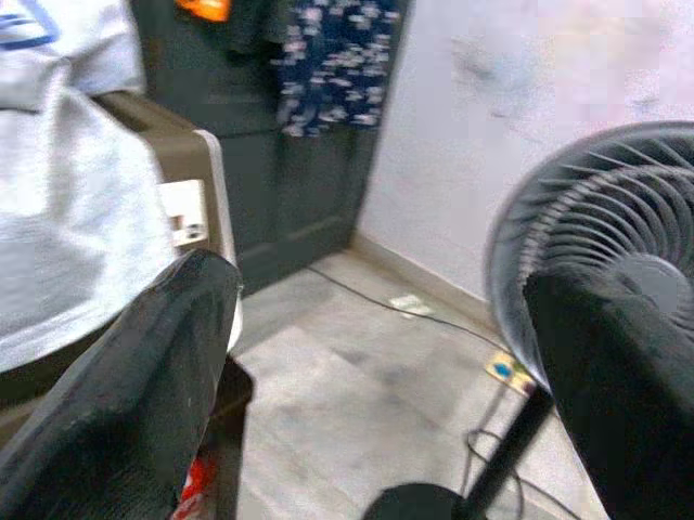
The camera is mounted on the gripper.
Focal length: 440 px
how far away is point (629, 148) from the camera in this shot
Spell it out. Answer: three hundred forty-two millimetres
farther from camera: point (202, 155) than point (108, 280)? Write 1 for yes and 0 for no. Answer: 1
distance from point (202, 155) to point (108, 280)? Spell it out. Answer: one hundred thirty-three millimetres
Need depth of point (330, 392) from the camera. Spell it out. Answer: one thousand twenty-seven millimetres
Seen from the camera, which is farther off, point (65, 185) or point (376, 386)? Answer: point (376, 386)
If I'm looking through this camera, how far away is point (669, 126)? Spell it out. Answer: three hundred twenty-two millimetres
